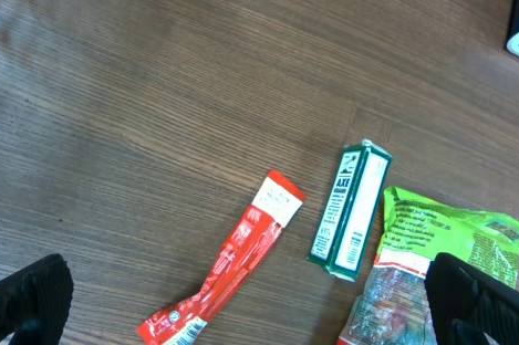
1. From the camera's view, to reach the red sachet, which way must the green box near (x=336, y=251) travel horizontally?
left
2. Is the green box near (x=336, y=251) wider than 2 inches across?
no
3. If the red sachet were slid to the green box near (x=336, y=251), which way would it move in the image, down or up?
up
